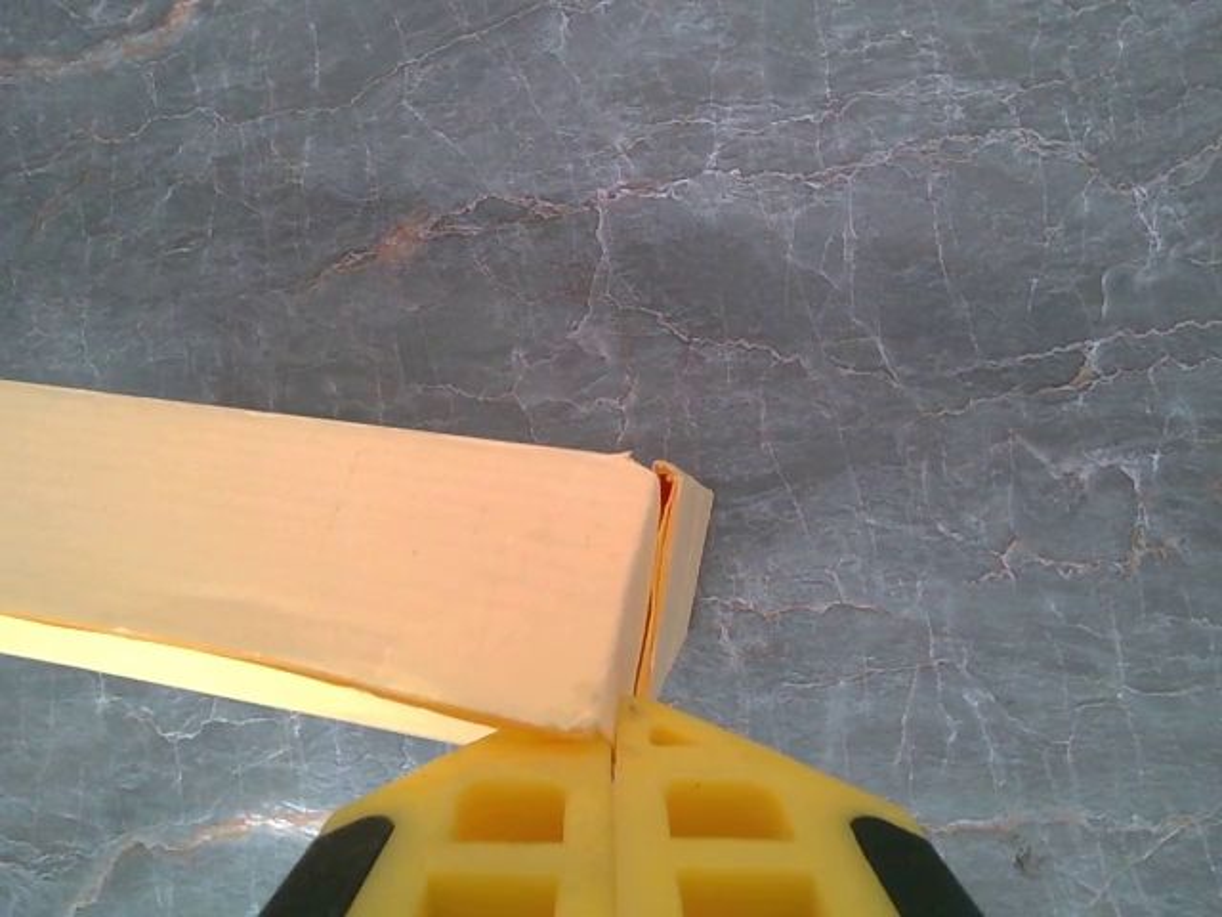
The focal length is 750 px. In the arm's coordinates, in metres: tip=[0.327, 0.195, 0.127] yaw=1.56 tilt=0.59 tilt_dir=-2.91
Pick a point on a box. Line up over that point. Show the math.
Box: at (325, 574)
Where the gripper would land: (685, 628)
Gap right in the image: about -0.034 m
Gap up in the image: about 0.020 m
Image right, in the arm's axes = (cos(yaw), sin(yaw)) = (cos(1.56), sin(1.56)) = (0.011, 1.000)
Image up, in the arm's axes = (-sin(yaw), cos(yaw)) = (-1.000, 0.011)
Move = gap right * image right + gap up * image up = -0.034 * (0.011, 1.000) + 0.020 * (-1.000, 0.011) = (-0.020, -0.034) m
Target = tip + move = (0.327, 0.195) + (-0.020, -0.034) = (0.307, 0.161) m
Distance to move = sqrt((-0.020)^2 + (-0.034)^2) = 0.039 m
Lined up to begin with (within 0.02 m)? 0.039 >= 0.02, so no
